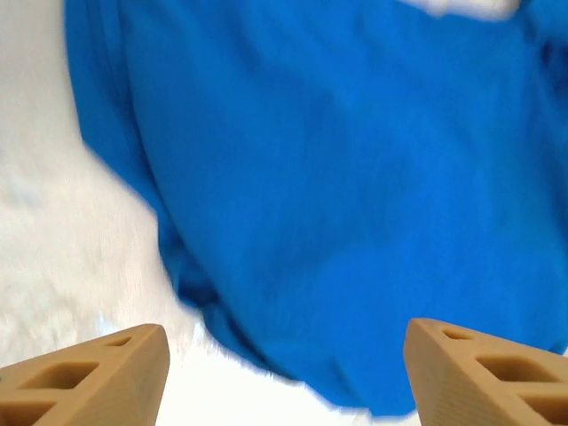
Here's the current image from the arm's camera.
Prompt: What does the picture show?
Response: A blurry close view of crumpled blue cloth on a whitish surface, with two tan gripper fingers at the lower corners.

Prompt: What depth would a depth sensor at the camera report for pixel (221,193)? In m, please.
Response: 0.23 m or so.

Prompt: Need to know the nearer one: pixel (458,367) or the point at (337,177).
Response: Should be pixel (458,367).

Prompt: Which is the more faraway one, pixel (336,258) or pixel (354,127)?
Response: It's pixel (354,127).

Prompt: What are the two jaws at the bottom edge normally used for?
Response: Gripping and picking things up

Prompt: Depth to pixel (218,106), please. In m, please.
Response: About 0.24 m.

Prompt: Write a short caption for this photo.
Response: A piece of blue fabric lies on a pale surface in front of a robot gripper.

